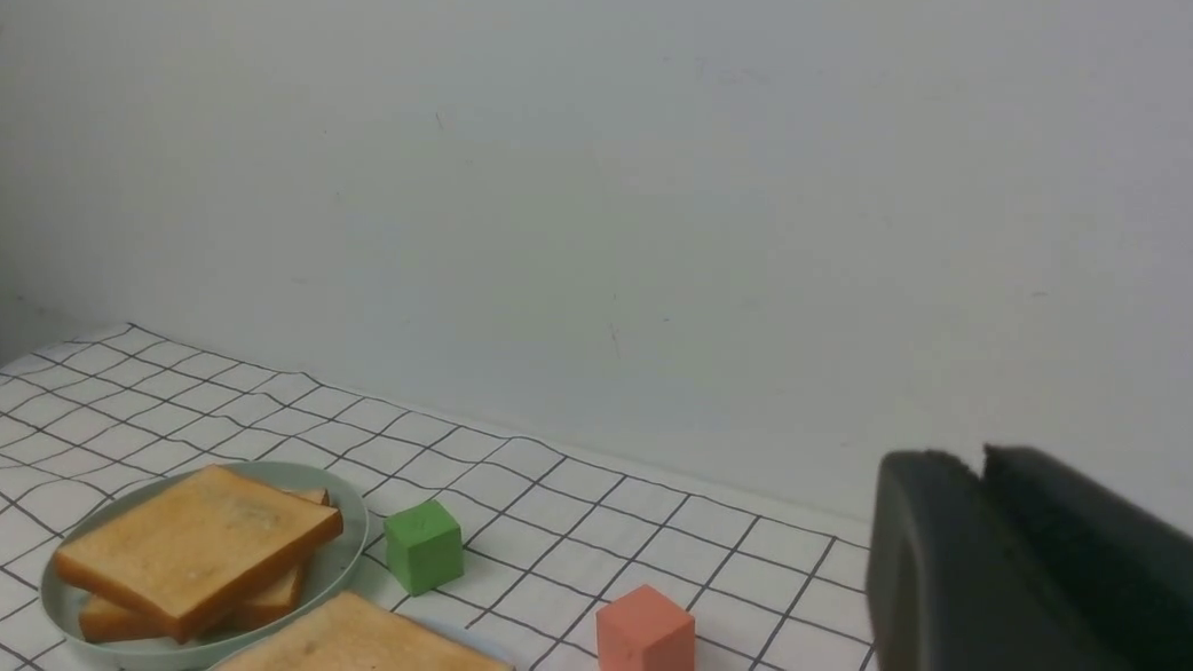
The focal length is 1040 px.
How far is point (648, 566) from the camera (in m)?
0.622
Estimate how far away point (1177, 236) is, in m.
0.504
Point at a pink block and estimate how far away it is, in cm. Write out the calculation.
Position in the image: (644, 623)
Edge pixels: (597, 628), (694, 628)
Size in the image = 694 − 597 = 97 px
Physical size ≈ 4.9 cm
Distance = focal length × physical size / size in the image = 1040 × 4.9 / 97 = 52.5 cm
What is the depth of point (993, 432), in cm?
58.5
